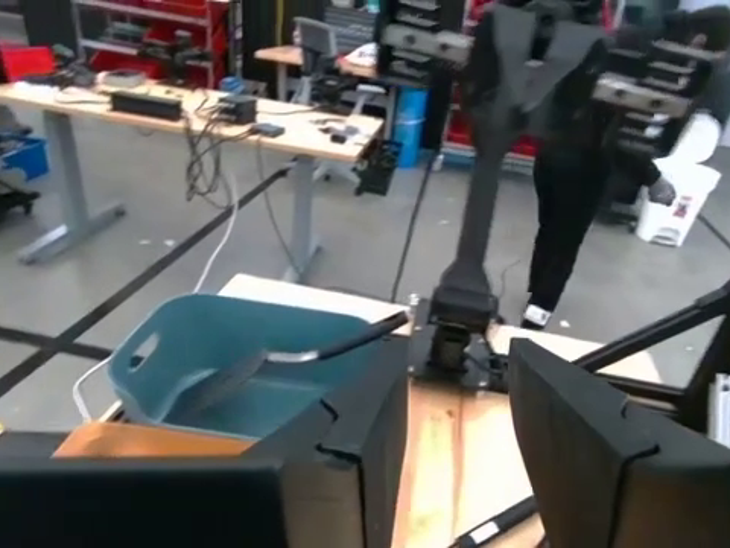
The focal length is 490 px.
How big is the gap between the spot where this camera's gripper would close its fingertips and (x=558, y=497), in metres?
0.04

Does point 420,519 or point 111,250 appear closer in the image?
point 420,519

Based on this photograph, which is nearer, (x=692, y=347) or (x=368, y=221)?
(x=692, y=347)

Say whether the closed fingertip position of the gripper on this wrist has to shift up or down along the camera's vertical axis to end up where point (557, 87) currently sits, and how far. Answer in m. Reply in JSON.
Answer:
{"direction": "up", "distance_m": 0.111}

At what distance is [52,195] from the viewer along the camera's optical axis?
315.5 centimetres

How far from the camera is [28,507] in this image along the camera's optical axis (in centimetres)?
3.8

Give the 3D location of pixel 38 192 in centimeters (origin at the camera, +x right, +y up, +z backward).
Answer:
(-183.1, 45.9, -296.3)

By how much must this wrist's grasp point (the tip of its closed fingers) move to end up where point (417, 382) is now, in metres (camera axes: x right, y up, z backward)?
(0.057, -0.140, -0.611)

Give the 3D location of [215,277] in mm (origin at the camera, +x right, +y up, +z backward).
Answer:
(-741, -20, -2552)

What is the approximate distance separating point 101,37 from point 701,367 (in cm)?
549.6

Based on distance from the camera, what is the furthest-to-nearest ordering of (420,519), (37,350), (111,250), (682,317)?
(111,250)
(37,350)
(682,317)
(420,519)

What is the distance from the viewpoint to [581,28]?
9.59 inches

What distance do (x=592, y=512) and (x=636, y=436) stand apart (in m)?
0.01

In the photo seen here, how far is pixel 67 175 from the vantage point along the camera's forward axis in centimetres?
262.0

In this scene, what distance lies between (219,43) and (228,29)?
0.15 meters

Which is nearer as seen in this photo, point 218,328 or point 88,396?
point 218,328

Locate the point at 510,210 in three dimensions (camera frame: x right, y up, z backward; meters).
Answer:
(1.168, 0.506, -3.857)

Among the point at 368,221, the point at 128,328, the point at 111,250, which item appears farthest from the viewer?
the point at 368,221

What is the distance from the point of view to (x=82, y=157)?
3735 millimetres

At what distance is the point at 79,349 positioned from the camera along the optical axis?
6.584 ft

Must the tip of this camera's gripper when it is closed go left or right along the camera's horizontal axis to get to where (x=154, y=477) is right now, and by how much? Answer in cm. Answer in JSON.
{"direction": "left", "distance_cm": 3.7}

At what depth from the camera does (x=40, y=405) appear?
1747 millimetres

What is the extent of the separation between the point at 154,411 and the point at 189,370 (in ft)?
0.24

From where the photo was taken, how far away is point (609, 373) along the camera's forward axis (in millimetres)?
748

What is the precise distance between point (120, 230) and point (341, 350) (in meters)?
2.68

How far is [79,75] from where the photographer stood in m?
2.38

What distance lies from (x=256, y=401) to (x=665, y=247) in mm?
3726
